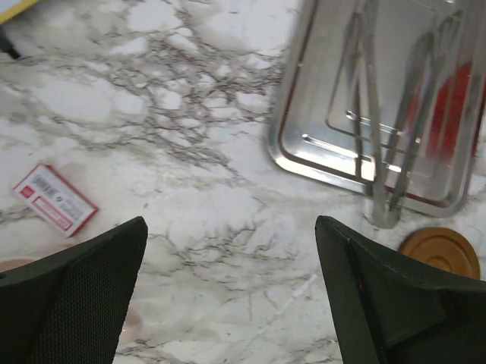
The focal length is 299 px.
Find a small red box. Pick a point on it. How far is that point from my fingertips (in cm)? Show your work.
Where the fingertips would meet: at (231, 223), depth ≈ 14.9 cm
Small red box: at (54, 199), depth ≈ 28.8 cm
Forward = object depth - fingertip depth = 28.8 - 14.9 = 13.9 cm
Right of the fingertips ≈ -17.9 cm
Down from the fingertips ≈ -0.6 cm
Distance = √(forward² + right² + down²) = √(13.9² + (-17.9)² + (-0.6)²) = 22.7 cm
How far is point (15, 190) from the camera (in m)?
0.28
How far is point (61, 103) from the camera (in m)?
0.31
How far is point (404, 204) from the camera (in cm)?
35.0
